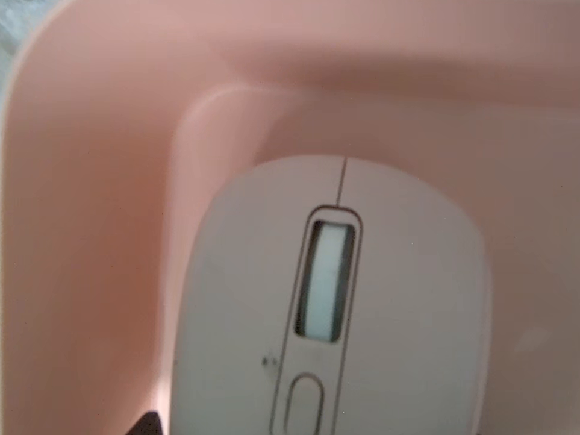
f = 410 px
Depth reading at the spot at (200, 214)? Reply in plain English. The camera is separated from the spot at (200, 214) by 10.2 centimeters.
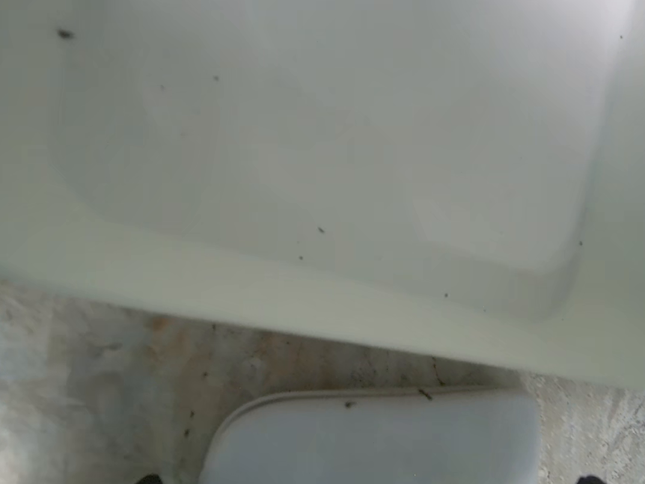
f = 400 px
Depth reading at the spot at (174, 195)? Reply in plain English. The camera is separated from the spot at (174, 195) by 10.4 centimeters.
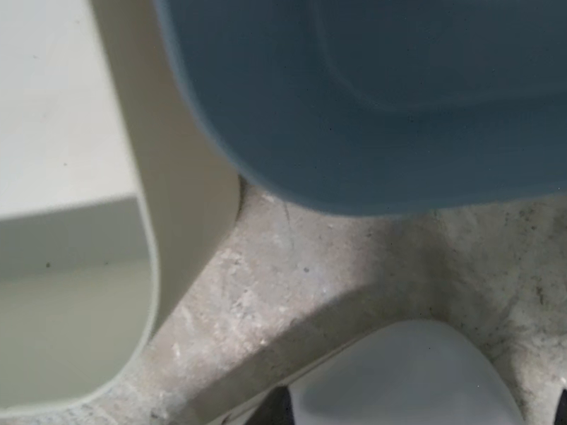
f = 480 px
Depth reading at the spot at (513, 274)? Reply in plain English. The camera is separated from the spot at (513, 274) by 10.6 centimeters.
